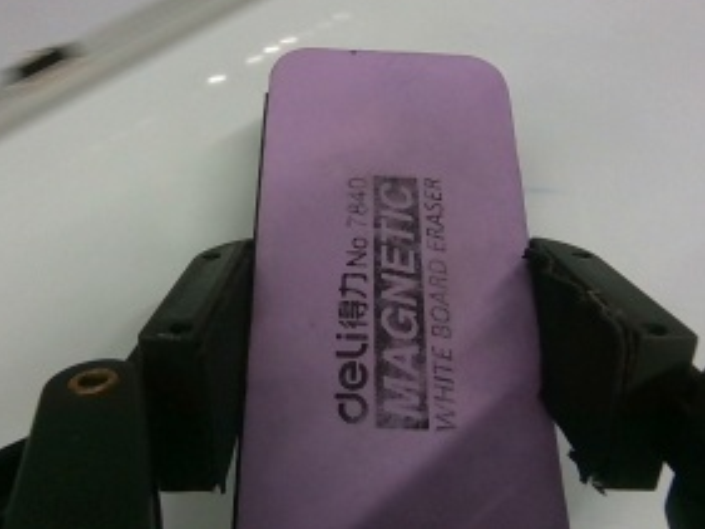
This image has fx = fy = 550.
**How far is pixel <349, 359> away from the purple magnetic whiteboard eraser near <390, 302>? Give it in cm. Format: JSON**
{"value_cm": 1.1}

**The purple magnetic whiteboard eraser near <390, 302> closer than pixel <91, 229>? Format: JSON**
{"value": true}

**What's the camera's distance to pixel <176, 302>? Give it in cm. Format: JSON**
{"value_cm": 7.5}

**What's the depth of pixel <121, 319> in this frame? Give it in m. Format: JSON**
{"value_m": 0.125}

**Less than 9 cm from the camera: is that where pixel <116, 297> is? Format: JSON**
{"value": false}

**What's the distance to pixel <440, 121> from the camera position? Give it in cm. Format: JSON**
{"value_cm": 10.1}

